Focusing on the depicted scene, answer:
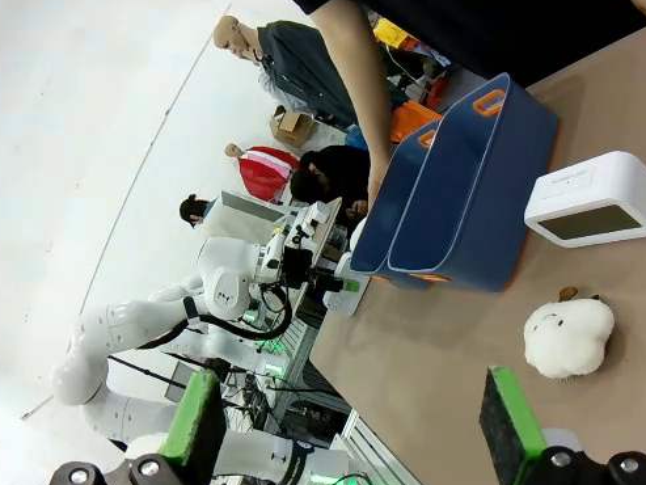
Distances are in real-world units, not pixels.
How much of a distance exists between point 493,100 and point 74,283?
3773mm

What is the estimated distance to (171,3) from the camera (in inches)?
140.42

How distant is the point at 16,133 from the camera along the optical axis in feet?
10.919

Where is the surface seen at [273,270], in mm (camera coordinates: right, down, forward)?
(-104, 59, 988)

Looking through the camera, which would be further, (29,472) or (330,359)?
(29,472)

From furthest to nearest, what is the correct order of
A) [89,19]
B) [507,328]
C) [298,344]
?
[89,19]
[298,344]
[507,328]

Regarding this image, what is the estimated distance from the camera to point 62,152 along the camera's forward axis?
135.89 inches

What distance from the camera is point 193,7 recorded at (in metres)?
3.622

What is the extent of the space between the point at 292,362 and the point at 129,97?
103.75 inches

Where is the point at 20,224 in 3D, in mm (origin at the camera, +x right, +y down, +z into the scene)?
(-2521, -154, 3405)

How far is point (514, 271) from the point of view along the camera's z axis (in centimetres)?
53.9

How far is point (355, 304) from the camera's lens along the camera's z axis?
3.554 feet

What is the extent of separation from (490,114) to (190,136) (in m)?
3.405

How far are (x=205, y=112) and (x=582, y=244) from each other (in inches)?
145.15

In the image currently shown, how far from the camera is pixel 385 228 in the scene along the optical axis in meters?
0.900

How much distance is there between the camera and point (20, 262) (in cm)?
342.8

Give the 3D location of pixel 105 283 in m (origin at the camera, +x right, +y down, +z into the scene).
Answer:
(-1.789, 0.333, 3.624)

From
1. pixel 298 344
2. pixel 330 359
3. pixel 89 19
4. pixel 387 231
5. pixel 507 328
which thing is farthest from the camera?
pixel 89 19

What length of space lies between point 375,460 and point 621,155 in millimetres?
857

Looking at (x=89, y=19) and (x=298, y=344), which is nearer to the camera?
(x=298, y=344)

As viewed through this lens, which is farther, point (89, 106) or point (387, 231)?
point (89, 106)

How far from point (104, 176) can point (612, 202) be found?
3841 mm

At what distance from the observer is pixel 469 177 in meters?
0.736
